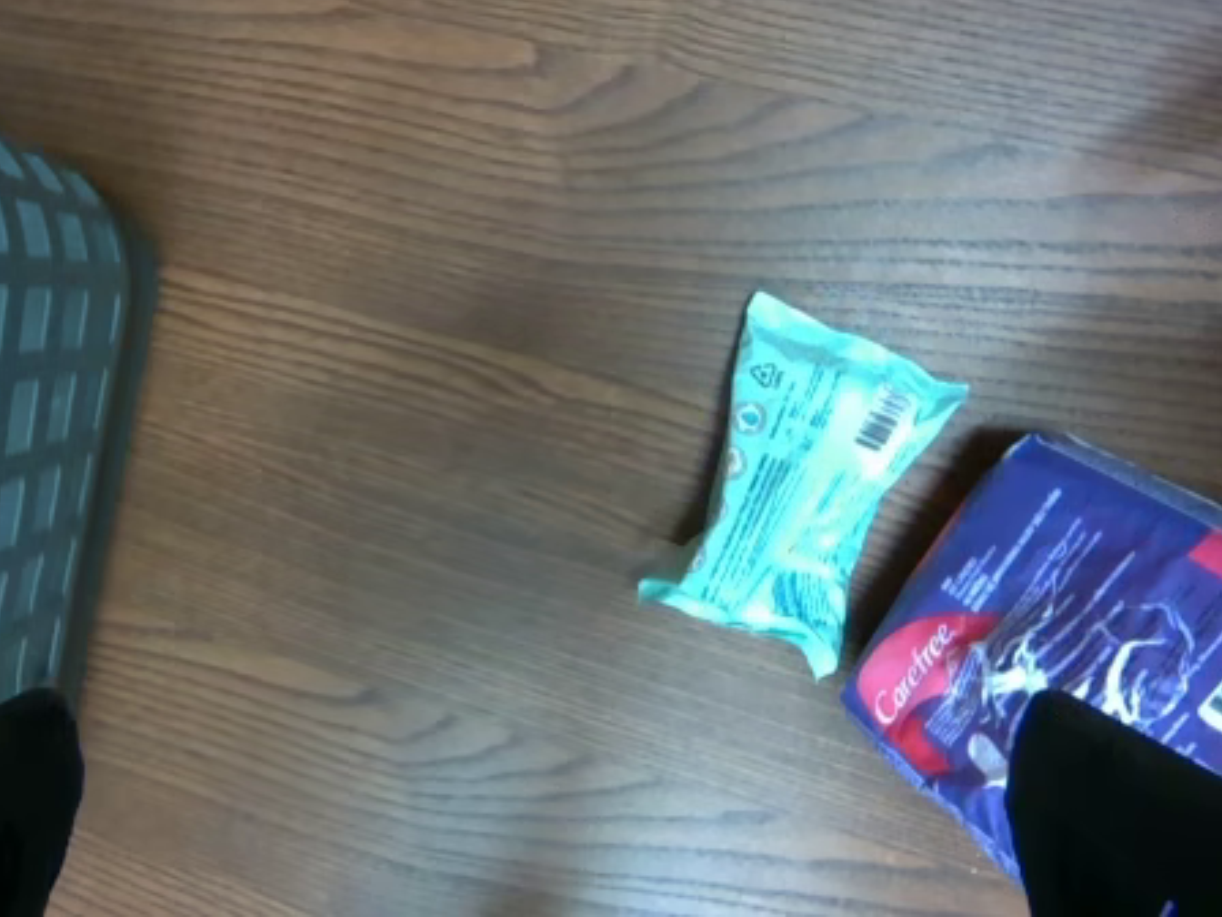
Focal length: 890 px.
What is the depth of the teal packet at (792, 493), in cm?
34.1
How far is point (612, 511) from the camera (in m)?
0.37
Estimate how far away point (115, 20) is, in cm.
38.7
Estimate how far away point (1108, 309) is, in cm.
32.8
